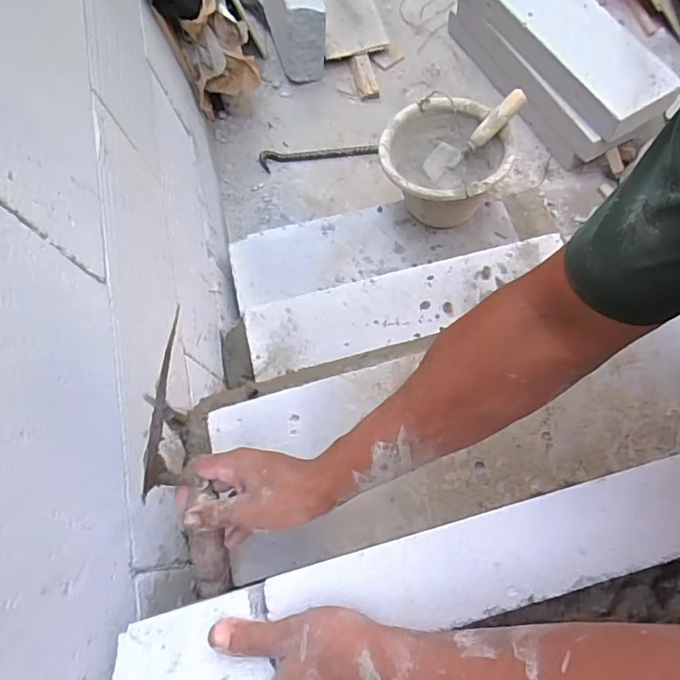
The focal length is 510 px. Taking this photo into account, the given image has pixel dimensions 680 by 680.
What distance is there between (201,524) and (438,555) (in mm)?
215

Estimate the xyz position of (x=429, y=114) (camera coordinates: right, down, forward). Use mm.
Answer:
(192, -464, 1049)

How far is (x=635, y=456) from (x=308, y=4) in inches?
56.80

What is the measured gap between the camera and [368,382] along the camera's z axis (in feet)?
2.05

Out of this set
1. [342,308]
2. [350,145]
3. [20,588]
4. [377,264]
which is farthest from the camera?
[350,145]

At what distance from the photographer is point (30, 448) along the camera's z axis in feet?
1.42

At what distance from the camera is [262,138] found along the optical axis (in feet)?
5.05

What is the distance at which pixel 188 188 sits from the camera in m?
1.14

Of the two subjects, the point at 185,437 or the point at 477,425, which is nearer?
the point at 477,425

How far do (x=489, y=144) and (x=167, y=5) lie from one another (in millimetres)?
776

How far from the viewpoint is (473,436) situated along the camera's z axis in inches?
15.96

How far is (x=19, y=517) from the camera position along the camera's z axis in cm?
40.0

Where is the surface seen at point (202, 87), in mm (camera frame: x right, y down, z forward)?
(-349, -672, 1446)

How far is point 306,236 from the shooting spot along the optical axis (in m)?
1.17

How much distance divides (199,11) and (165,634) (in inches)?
51.48

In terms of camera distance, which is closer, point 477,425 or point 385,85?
point 477,425

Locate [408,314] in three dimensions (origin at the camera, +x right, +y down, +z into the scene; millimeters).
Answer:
(129, -45, 908)

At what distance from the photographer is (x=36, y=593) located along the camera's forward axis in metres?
0.39

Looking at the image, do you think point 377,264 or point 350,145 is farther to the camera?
point 350,145

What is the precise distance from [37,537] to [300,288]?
2.513 feet

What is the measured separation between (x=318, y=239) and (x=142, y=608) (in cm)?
81.9

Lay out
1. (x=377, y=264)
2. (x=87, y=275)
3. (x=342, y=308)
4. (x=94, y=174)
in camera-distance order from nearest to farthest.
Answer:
(x=87, y=275) < (x=94, y=174) < (x=342, y=308) < (x=377, y=264)

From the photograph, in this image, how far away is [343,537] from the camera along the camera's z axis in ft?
1.88
